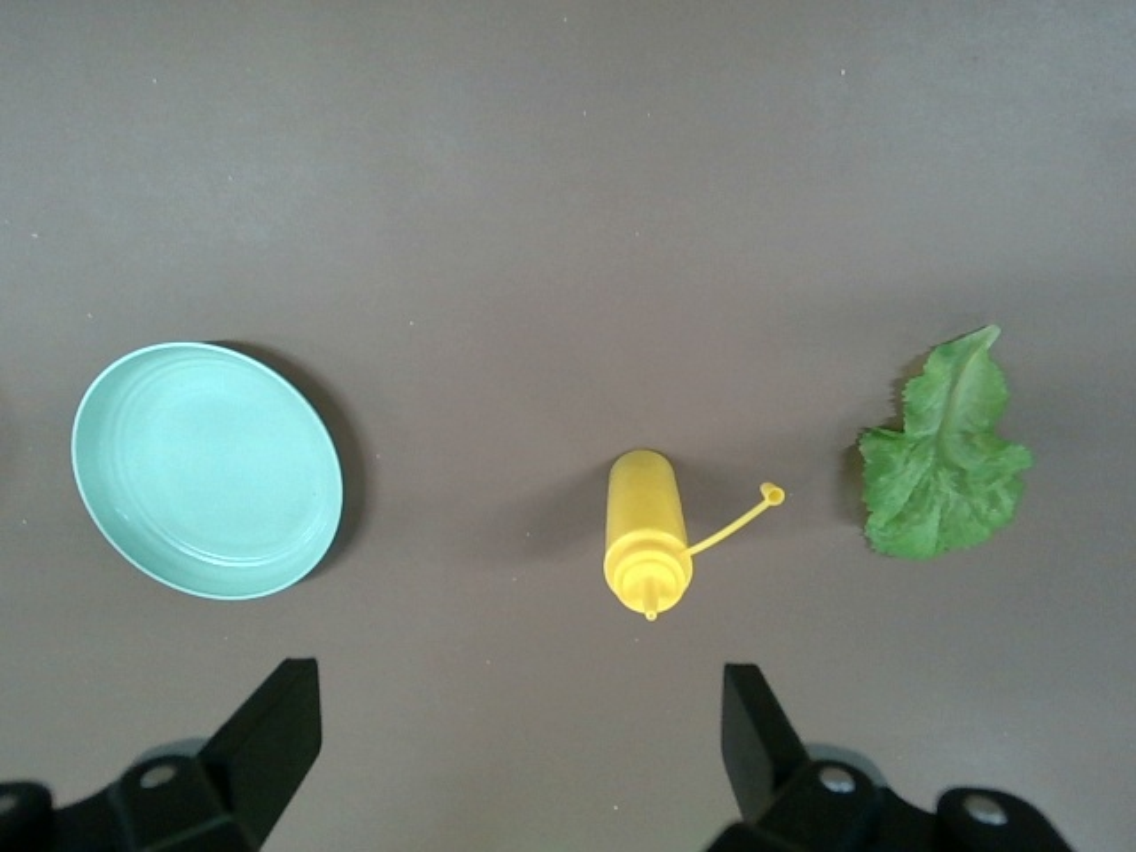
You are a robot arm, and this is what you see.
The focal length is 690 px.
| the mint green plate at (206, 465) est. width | 7.8 inches. |
